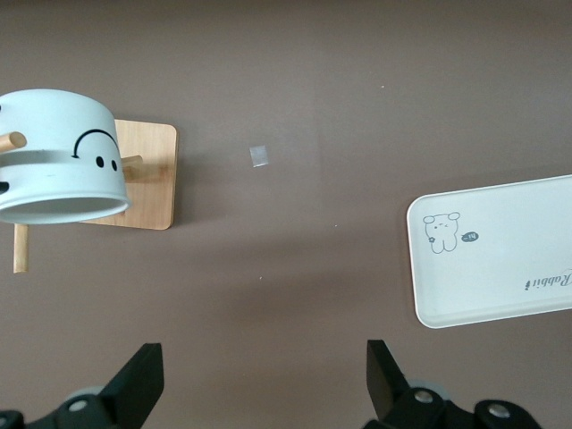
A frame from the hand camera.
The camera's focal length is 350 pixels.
Hooking the wooden block at (149, 140) and towing it leftward across the picture would take it which way, away from the centre or toward the centre? Away from the centre.
If x were measured rightward from the left edge, which of the wooden block at (149, 140) and the image centre would have the higher x, the object or the centre? The centre.
